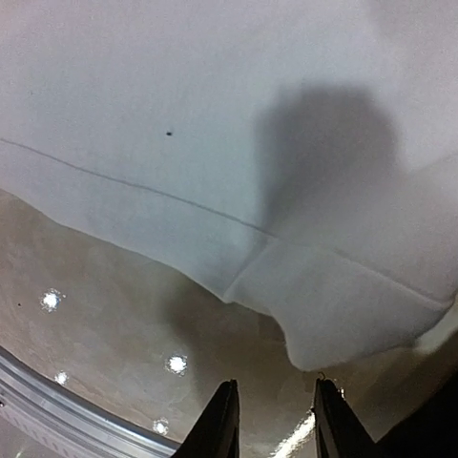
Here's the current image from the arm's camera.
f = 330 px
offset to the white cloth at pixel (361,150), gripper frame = 2 cm right, 7 cm up, 2 cm forward
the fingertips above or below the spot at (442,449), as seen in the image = above
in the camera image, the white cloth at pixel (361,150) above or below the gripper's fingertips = above
